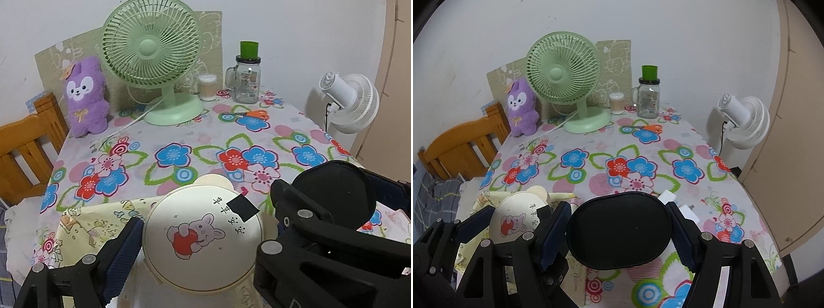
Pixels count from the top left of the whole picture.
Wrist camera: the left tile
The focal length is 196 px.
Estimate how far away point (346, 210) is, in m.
0.103
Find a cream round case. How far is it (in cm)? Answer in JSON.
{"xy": [203, 241], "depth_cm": 10.8}
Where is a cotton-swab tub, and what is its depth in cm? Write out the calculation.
Location: (208, 87)
Opposite edges: (197, 87), (218, 87)
Apparent size = 218 − 197 = 21 px
Actual size ≈ 6.4 cm
Depth = focal length × actual size / apparent size = 196 × 6.4 / 21 = 59.7 cm
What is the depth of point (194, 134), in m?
0.452
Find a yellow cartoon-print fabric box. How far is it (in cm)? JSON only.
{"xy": [89, 231], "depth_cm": 21.0}
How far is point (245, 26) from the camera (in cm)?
52.2
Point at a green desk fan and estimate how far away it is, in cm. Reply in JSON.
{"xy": [149, 43], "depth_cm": 30.5}
